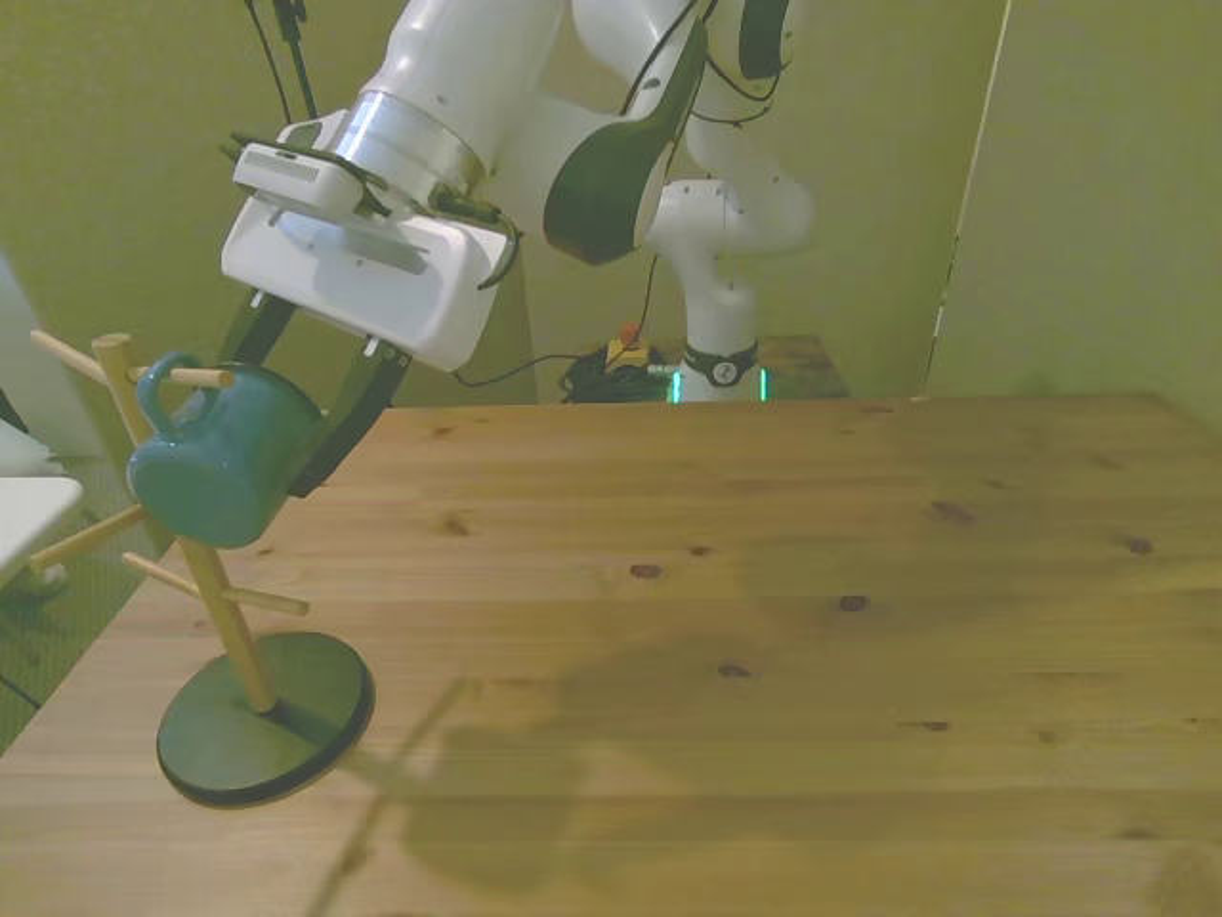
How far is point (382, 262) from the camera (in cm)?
41.7
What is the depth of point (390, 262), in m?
0.41
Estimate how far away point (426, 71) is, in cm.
42.0
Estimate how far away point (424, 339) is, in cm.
39.1
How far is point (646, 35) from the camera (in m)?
0.59
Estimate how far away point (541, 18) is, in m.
0.44
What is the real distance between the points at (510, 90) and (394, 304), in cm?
15.1
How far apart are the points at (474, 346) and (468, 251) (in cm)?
5.1
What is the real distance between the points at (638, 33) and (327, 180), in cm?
29.6
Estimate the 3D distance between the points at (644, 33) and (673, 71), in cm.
6.0
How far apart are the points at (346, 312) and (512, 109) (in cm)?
16.1
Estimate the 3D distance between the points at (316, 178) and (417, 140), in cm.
7.5
